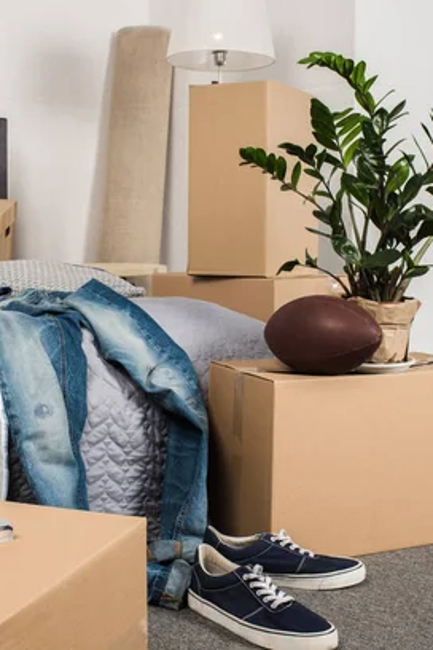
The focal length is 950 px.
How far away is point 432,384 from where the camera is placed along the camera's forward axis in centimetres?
184

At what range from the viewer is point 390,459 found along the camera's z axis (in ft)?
5.89

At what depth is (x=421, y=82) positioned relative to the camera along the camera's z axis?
344 cm

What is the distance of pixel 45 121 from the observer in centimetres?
387

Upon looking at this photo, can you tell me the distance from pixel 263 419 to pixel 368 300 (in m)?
0.34

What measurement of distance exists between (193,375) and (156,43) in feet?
8.21

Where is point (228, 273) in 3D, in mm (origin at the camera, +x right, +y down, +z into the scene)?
(33, -146, 2665)

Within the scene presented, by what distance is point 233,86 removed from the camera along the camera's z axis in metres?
2.64

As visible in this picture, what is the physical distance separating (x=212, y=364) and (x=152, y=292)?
1193 mm

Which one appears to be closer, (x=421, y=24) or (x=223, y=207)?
(x=223, y=207)

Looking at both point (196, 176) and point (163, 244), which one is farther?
point (163, 244)

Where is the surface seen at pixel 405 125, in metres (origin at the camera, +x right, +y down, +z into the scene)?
(0.68, -0.72, 3.39)

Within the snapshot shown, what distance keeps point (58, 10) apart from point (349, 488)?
2.81 metres

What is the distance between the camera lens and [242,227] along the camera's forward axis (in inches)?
104

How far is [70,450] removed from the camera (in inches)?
61.6

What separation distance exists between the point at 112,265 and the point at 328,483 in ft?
5.78

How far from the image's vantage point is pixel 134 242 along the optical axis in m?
3.87

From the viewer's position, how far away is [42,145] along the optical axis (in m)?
3.86

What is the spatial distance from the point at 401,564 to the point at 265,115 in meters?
1.33

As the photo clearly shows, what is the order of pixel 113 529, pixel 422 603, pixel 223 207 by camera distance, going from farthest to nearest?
pixel 223 207, pixel 422 603, pixel 113 529

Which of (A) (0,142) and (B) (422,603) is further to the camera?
(A) (0,142)

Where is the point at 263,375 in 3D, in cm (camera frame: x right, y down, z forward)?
(8, 9, 172)

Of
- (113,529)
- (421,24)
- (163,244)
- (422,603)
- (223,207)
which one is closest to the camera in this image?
(113,529)
